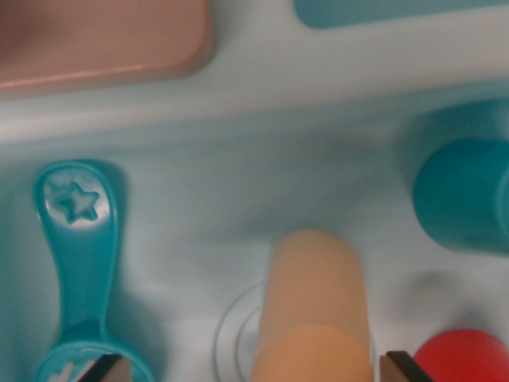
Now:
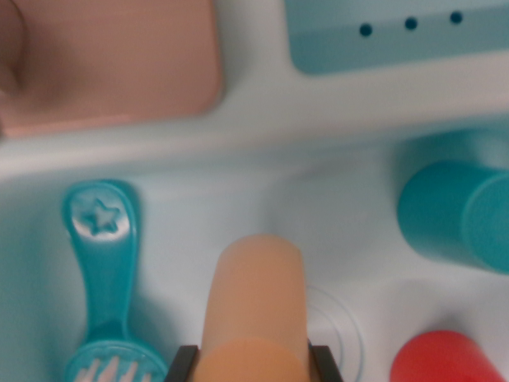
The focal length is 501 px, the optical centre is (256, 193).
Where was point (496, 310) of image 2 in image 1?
out of view
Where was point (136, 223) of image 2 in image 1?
[117, 209]
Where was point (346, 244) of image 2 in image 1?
[354, 233]
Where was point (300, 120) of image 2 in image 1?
[306, 80]
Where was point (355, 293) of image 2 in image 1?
[364, 288]
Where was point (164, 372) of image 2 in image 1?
[148, 378]
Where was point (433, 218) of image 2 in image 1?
[458, 201]
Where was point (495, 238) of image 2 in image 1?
out of view
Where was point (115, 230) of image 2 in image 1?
[94, 217]
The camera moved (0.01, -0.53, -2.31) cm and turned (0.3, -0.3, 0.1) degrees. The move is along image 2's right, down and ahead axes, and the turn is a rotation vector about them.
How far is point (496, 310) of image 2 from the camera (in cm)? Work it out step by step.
In image 1: out of view, so can't triangulate
Estimated depth ~ 20.3 cm
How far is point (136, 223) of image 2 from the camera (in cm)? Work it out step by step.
In image 1: (117, 209)
Lens distortion: small
Corrected for the turn = (117, 209) rotated by (-0.3, 0.3, -0.1) degrees = (120, 212)
Shift in x = 120 - 136 = -16 px
Pixels from centre = 120 - 256 = -136 px
Depth = (focal length * move right - pixels from centre * move ahead) / shift = (501 * 0.01 - (-136) * (-2.31)) / (-16) = (5.01 - 314.16) / (-16) = -309.15 / (-16) = 19.3 cm
